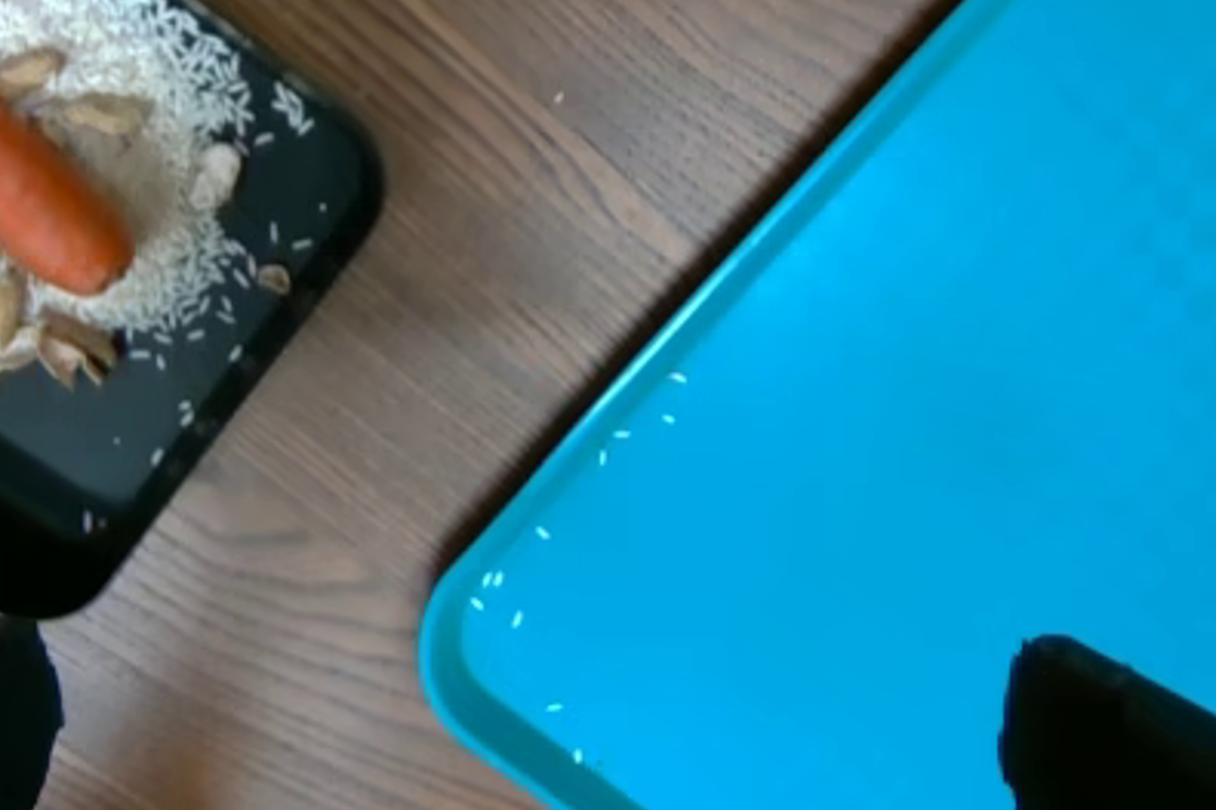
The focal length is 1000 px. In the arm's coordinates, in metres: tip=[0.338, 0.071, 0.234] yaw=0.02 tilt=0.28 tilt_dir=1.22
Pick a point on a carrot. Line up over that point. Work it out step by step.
Carrot: at (26, 195)
Spot straight below the gripper: (459, 278)
Gap right in the image ≈ -0.121 m
Gap up in the image ≈ 0.030 m
Image right, in the arm's axes = (cos(yaw), sin(yaw)) = (cos(0.02), sin(0.02)) = (1.000, 0.020)
Image up, in the arm's axes = (-sin(yaw), cos(yaw)) = (-0.020, 1.000)
Move = gap right · image right + gap up · image up = -0.121 · (1.000, 0.020) + 0.030 · (-0.020, 1.000) = (-0.122, 0.028) m
New position = tip + move = (0.338, 0.071) + (-0.122, 0.028) = (0.216, 0.099) m
Distance to move = √((-0.122)² + 0.028²) = 0.125 m
Lined up before the move (within 0.02 m)? 0.125 ≥ 0.02, so no
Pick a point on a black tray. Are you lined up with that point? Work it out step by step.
Black tray: at (13, 491)
Spot straight below the gripper: (459, 278)
Gap right in the image ≈ -0.147 m
Gap up in the image ≈ -0.069 m
Image right, in the arm's axes = (cos(yaw), sin(yaw)) = (cos(0.02), sin(0.02)) = (1.000, 0.020)
Image up, in the arm's axes = (-sin(yaw), cos(yaw)) = (-0.020, 1.000)
Move = gap right · image right + gap up · image up = -0.147 · (1.000, 0.020) + (-0.069) · (-0.020, 1.000) = (-0.146, -0.072) m
New position = tip + move = (0.338, 0.071) + (-0.146, -0.072) = (0.192, -0.001) m
Distance to move = √((-0.146)² + (-0.072)²) = 0.163 m
Lined up (within 0.02 m)? 0.163 ≥ 0.02, so no
